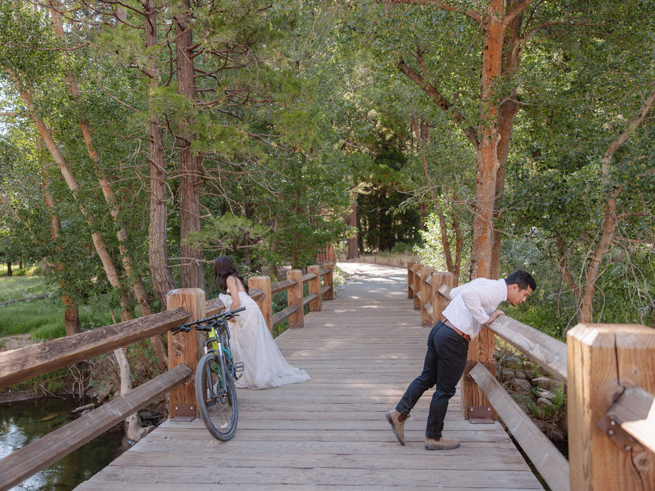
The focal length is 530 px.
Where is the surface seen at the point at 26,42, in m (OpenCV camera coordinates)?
(-5.74, -3.89, 10.19)

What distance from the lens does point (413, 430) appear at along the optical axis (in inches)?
163

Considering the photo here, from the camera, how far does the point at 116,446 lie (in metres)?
12.3

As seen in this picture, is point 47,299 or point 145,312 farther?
point 47,299

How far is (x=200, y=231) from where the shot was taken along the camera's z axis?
1039 centimetres

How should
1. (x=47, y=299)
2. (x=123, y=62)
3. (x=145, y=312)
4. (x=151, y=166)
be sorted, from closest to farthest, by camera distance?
(x=123, y=62) → (x=151, y=166) → (x=145, y=312) → (x=47, y=299)

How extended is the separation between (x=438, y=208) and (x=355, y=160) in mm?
5159

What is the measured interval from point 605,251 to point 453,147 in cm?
863

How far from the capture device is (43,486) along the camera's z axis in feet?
33.7

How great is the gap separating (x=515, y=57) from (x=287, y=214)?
22.4 feet

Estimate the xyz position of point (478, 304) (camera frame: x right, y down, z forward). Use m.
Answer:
(1.01, 0.39, 3.56)

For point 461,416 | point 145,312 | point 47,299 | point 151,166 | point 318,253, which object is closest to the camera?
point 461,416

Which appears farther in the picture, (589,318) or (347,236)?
(347,236)

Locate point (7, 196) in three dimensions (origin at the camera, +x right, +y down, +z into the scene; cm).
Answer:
(-753, -115, 1256)

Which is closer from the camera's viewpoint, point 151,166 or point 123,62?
point 123,62

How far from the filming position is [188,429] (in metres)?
4.14

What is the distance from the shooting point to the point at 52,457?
8.28 ft

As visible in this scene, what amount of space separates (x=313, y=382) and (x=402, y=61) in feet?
25.6

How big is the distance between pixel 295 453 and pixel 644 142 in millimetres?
8344

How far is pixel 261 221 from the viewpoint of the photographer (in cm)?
1510

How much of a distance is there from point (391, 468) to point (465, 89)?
9913 millimetres

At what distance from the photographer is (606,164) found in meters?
9.07

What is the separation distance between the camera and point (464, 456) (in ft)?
11.5
